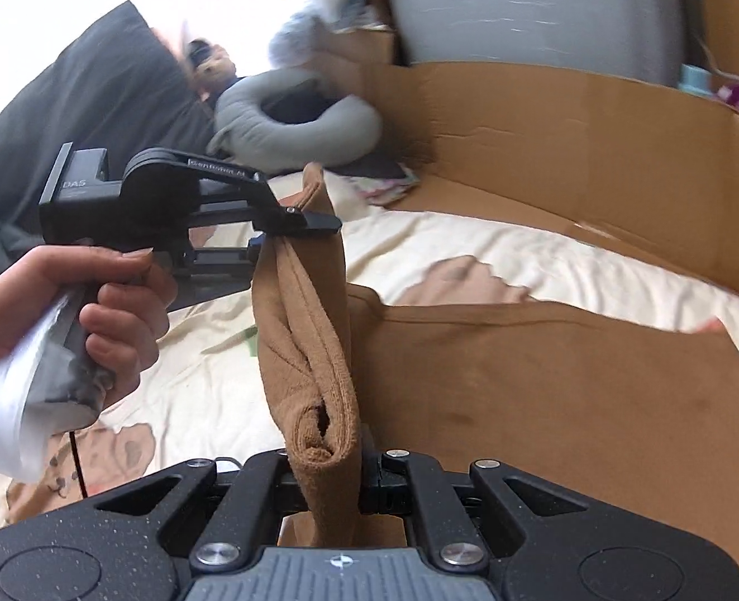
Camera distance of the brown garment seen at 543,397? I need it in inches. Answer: 12.4 in.
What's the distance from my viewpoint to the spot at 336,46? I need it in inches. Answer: 27.5 in.
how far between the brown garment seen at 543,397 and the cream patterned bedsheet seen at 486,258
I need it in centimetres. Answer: 21.8 cm.
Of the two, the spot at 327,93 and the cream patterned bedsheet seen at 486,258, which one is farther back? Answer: The spot at 327,93.
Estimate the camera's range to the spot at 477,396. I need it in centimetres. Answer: 33.3 cm.
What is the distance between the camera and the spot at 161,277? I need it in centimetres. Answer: 20.9 cm.
